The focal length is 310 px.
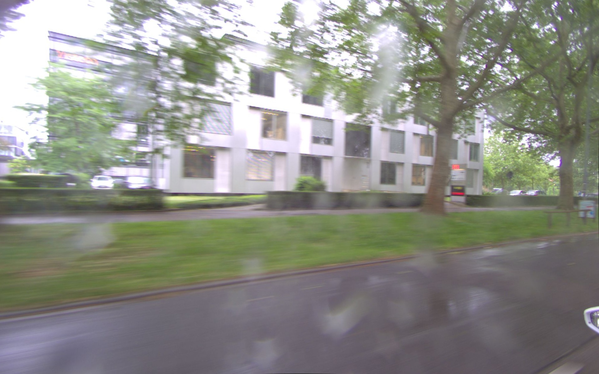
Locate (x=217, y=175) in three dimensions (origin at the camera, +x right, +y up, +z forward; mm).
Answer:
(-6595, 1033, 24056)

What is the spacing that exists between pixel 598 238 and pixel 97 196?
1719 centimetres

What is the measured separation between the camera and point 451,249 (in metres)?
8.09

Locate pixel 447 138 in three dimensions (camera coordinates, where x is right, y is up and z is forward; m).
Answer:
(6.55, 2.18, 13.81)

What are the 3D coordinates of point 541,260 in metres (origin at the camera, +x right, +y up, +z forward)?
(5.14, -1.46, 6.57)

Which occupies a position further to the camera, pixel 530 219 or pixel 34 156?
pixel 34 156

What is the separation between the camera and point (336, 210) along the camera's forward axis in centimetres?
1284

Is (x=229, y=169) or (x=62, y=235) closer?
(x=62, y=235)

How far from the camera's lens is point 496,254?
7.14 metres

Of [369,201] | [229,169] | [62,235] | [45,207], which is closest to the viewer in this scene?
[62,235]

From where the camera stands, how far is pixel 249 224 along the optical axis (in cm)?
896

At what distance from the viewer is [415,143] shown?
35812 millimetres

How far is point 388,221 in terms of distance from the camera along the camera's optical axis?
10.6 metres

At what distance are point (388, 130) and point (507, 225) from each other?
76.3 feet

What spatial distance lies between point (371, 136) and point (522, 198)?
49.4ft

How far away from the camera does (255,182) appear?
25651 millimetres

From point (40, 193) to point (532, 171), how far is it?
7903 cm

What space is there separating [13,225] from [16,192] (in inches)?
200

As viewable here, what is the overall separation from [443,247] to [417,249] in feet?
2.95

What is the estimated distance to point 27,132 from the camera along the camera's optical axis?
108 feet

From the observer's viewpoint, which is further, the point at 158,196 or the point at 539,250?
the point at 158,196

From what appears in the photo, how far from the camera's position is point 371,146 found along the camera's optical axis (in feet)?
106

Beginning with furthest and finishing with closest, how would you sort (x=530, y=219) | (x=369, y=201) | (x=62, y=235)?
(x=369, y=201) > (x=530, y=219) > (x=62, y=235)
